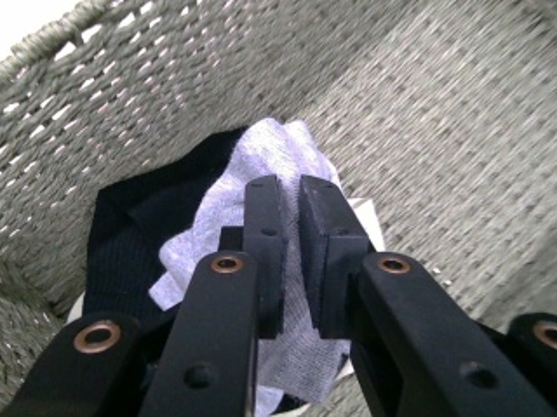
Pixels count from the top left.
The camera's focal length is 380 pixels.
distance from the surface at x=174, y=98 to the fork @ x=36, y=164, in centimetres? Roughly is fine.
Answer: fork not visible
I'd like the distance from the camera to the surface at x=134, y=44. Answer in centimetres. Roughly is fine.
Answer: roughly 16 cm
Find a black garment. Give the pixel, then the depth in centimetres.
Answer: x=133, y=235, 20 cm
